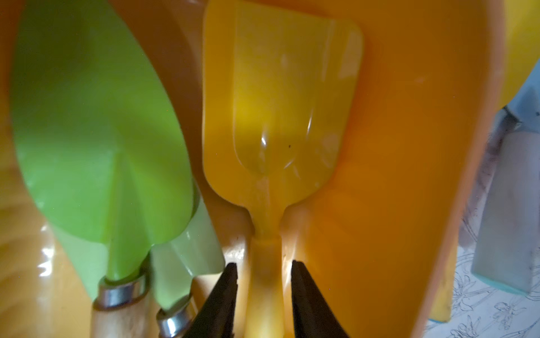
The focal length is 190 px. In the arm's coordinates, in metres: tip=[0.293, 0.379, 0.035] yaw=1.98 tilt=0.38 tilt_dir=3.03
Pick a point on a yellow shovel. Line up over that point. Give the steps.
Yellow shovel: pixel (254, 51)
Where the gripper would land: (266, 273)
Error right in the image: about -0.006 m
Error up in the image: about 0.097 m
Image right, in the arm's axes = (cos(yaw), sin(yaw)) = (cos(1.98), sin(1.98)) = (-0.398, 0.917)
Image up, in the arm's axes = (-sin(yaw), cos(yaw)) = (-0.917, -0.398)
Move = error right * image right + error up * image up = -0.006 * (-0.398, 0.917) + 0.097 * (-0.917, -0.398) = (-0.087, -0.044) m
Goal = tip + move = (0.293, 0.379) + (-0.087, -0.044) = (0.206, 0.335) m
Length of the move = sqrt((-0.087)^2 + (-0.044)^2) = 0.097 m
Lined up before the move (within 0.02 m)? 0.097 >= 0.02, so no
